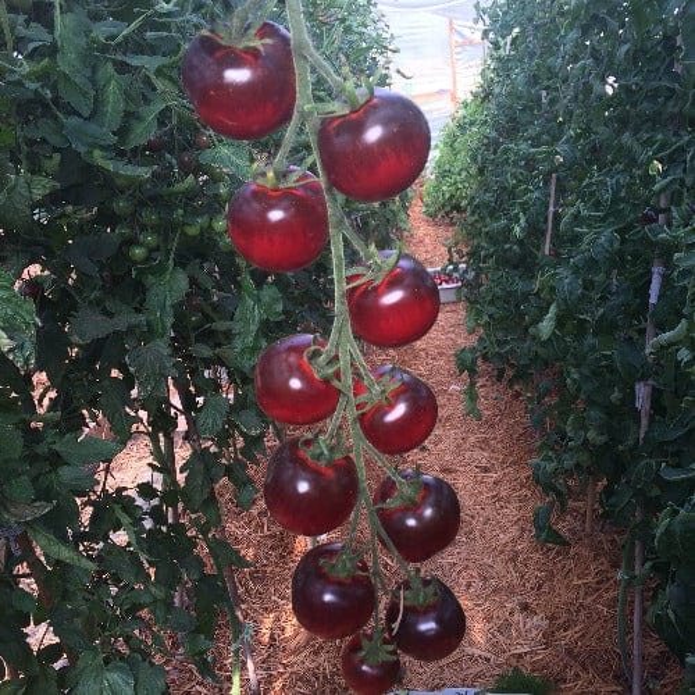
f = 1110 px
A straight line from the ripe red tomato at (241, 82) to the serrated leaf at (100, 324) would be 36.5 centimeters long.
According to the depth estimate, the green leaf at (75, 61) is 72.7 centimeters from the camera.
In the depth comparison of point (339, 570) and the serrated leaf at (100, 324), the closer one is point (339, 570).
